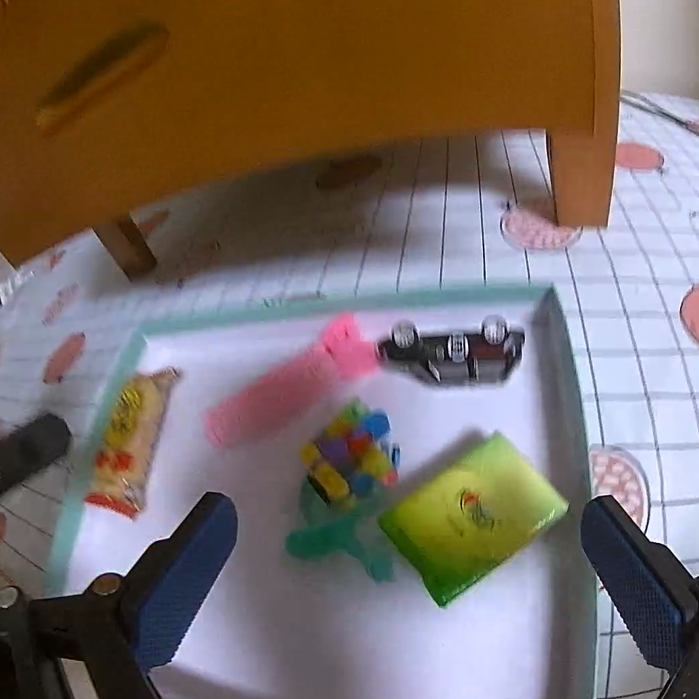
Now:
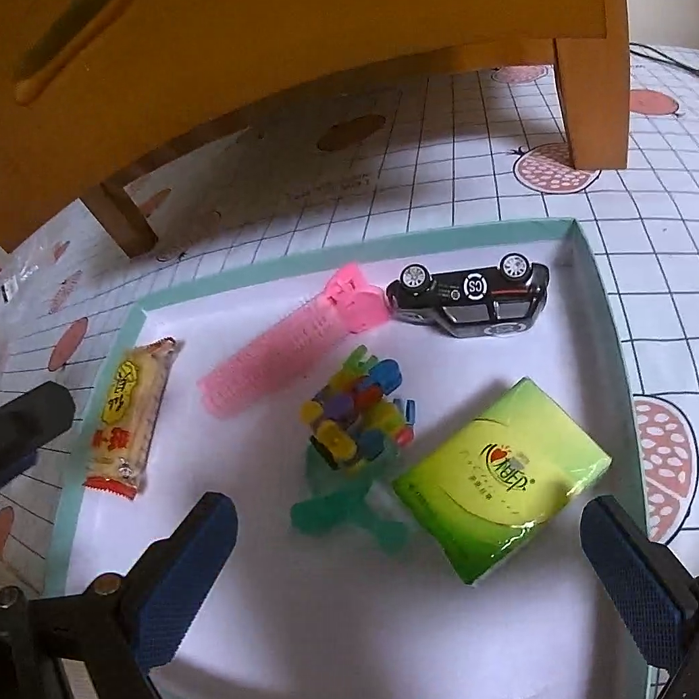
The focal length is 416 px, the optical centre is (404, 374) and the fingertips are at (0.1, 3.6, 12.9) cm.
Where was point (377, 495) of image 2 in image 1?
[365, 529]
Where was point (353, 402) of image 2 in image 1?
[347, 448]
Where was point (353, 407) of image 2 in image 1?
[347, 452]
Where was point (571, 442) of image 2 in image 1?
[533, 490]
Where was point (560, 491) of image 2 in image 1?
[523, 532]
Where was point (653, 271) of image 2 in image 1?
[622, 330]
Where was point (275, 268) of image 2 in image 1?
[274, 310]
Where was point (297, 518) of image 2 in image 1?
[292, 545]
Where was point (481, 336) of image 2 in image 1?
[461, 388]
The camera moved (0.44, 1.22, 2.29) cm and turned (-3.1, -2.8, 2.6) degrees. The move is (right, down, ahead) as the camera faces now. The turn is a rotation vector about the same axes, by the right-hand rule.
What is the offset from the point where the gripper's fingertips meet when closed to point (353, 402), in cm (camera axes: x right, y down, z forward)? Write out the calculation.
In image 1: (347, 448)
Lens distortion: small
Corrected for the turn = (347, 448) rotated by (3.1, 2.8, -2.6) degrees = (371, 427)
Shift in y = 427 - 402 = 25 px
Pixels from centre = 427 - 374 = 53 px
Depth = (focal length × move down - pixels from centre × move ahead) / shift = (416 × 1.22 - 53 × 2.29) / 25 = (507.52 - 121.37) / 25 = 386.15 / 25 = 15.4 cm
Right of the camera = (x - centre x) × depth / focal length = (353 - 404) × 15.4 / 416 = -1.9 cm
Down from the camera = (y - centre y) × depth / focal length = (402 - 374) × 15.4 / 416 = 1.0 cm
Offset = (right, down, depth) - fingertips = (-1.9, 1.0, 15.4) - (0.1, 3.6, 12.9) = (-2.0, -2.6, 2.5) cm
Between the fingers? no
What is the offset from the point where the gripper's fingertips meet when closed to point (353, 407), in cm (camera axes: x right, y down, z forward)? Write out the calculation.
In image 1: (347, 452)
Lens distortion: small
Corrected for the turn = (347, 452) rotated by (3.1, 2.8, -2.6) degrees = (371, 431)
Shift in y = 431 - 407 = 24 px
Pixels from centre = 431 - 374 = 57 px
Depth = (focal length × move down - pixels from centre × move ahead) / shift = (416 × 1.22 - 57 × 2.29) / 24 = (507.52 - 130.53) / 24 = 376.99 / 24 = 15.7 cm
Right of the camera = (x - centre x) × depth / focal length = (353 - 404) × 15.7 / 416 = -1.9 cm
Down from the camera = (y - centre y) × depth / focal length = (407 - 374) × 15.7 / 416 = 1.2 cm
Offset = (right, down, depth) - fingertips = (-1.9, 1.2, 15.7) - (0.1, 3.6, 12.9) = (-2.0, -2.4, 2.8) cm
Between the fingers? no
